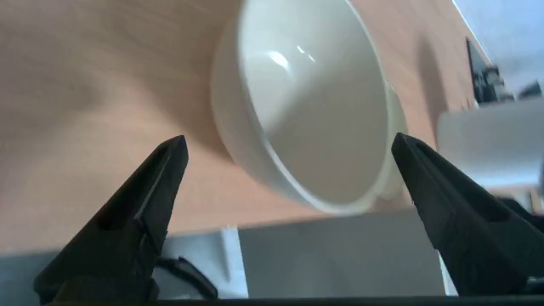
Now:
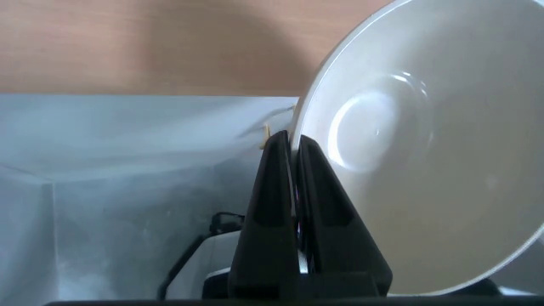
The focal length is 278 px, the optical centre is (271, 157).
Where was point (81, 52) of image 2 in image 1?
out of view
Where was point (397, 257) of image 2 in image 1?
out of view
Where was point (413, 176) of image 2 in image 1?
out of view
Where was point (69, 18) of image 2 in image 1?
out of view
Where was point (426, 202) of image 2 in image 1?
out of view
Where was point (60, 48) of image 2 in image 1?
out of view
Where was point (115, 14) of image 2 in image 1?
out of view
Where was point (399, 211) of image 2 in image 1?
out of view
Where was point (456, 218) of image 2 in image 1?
out of view
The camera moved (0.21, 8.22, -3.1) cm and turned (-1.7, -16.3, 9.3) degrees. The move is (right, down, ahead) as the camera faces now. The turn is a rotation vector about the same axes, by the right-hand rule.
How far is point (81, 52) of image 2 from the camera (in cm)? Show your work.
Match in image 1: out of view, so can't triangulate
Depth by eye ~ 14.1 cm
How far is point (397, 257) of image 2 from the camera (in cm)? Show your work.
Match in image 1: out of view, so can't triangulate
Depth by eye ~ 15.3 cm
